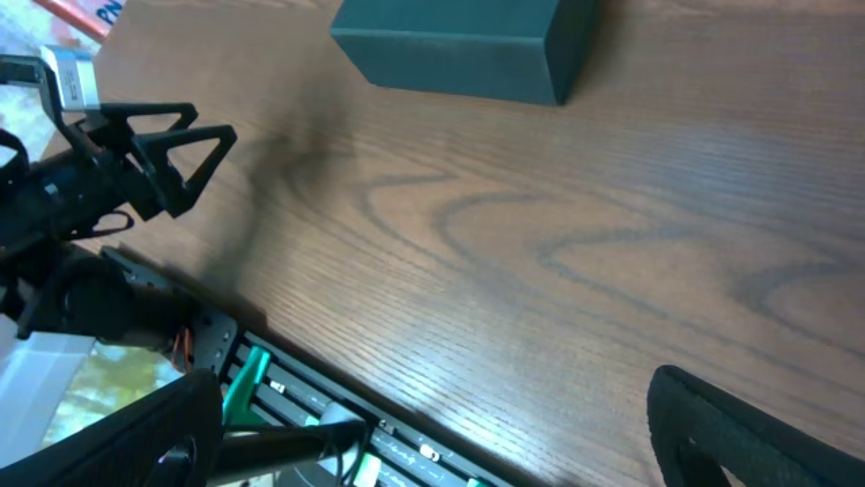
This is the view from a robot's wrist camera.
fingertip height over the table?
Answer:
around 9.9 inches
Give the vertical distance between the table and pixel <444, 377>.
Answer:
around 0.0 inches
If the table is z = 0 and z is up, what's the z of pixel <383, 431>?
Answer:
around 0.7 inches
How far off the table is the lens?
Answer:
around 13.5 inches
